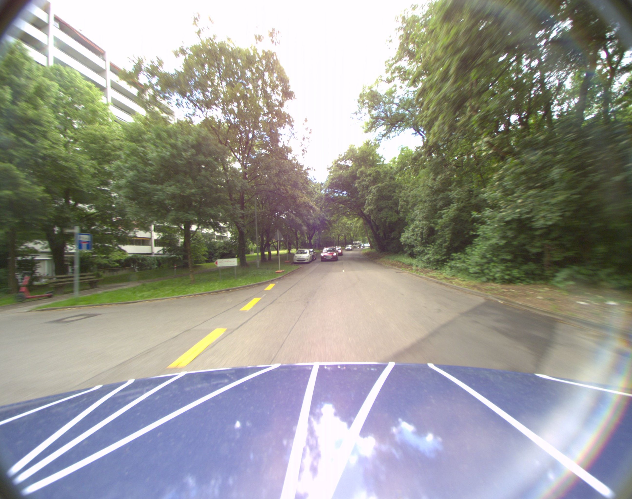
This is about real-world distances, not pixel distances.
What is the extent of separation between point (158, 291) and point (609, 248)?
50.9 ft

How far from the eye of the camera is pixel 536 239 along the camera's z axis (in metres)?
6.88

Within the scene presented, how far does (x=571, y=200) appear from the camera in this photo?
5432 mm

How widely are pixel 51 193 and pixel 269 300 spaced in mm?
13472

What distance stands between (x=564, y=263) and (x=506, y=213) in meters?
2.39

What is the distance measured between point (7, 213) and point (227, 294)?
11.1m

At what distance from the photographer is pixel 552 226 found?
590 centimetres

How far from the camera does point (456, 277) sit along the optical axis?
10.3 metres

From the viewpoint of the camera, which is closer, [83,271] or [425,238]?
[425,238]

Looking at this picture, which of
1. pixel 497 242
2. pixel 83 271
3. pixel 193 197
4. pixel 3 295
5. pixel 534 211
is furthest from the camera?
pixel 83 271

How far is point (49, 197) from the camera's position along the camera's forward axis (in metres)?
10.6

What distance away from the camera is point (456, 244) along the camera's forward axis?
1153 centimetres

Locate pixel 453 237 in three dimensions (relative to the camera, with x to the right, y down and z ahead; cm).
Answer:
(695, -73, 1134)

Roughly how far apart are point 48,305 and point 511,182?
56.8 feet

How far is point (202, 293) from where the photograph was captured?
9011mm

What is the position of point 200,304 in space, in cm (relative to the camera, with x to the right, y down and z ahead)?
(-403, 181, 765)

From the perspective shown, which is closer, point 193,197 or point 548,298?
point 548,298

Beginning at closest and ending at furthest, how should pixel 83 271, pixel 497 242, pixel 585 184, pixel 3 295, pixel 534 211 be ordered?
pixel 585 184, pixel 534 211, pixel 497 242, pixel 3 295, pixel 83 271

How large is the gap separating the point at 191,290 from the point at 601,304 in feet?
44.2

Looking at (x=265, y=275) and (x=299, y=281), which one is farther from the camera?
(x=265, y=275)

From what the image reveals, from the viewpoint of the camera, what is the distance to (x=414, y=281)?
36.0 ft

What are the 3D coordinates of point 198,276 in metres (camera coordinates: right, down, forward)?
(-8.29, 1.75, 15.52)

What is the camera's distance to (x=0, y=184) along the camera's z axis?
9326mm
